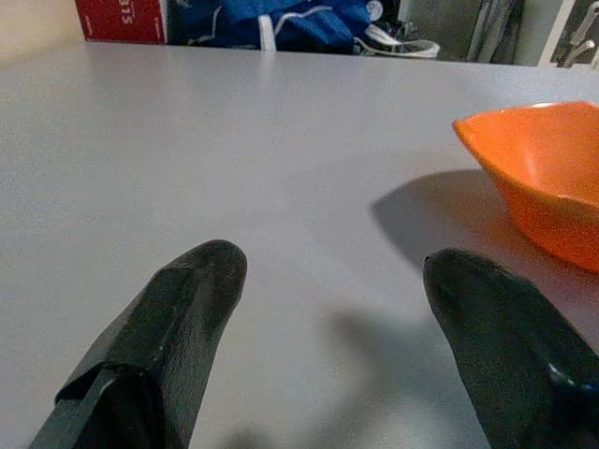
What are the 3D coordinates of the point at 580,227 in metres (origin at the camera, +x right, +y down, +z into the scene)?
(0.135, 0.002, 0.186)

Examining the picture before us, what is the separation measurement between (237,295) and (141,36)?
83.8 centimetres

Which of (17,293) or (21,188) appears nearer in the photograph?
(17,293)

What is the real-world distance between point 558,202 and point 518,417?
0.147m

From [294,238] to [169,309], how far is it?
16.8 centimetres

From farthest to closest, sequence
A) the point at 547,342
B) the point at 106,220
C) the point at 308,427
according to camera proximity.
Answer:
1. the point at 106,220
2. the point at 308,427
3. the point at 547,342

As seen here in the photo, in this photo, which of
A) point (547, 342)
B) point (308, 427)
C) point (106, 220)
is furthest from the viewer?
point (106, 220)

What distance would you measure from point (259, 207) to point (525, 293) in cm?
20.6

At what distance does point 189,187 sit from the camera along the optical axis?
279 mm

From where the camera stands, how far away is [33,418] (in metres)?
0.136

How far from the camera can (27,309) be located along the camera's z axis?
177 millimetres

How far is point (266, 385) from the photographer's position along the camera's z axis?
15.1cm

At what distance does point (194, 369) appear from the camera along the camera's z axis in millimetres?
74

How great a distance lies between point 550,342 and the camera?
0.061 metres

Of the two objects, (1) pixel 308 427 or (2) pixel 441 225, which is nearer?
(1) pixel 308 427

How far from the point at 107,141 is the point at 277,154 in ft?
0.506

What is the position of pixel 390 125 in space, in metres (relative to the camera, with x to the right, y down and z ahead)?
(0.092, -0.105, 0.410)

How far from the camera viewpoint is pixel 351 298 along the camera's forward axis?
7.61 inches

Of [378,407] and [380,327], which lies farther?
[380,327]

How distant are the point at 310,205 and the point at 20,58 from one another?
61.9cm

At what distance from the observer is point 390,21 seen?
1027mm

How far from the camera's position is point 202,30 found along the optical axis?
0.787 metres

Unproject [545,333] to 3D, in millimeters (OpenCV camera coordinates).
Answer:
(40, 18, 63)
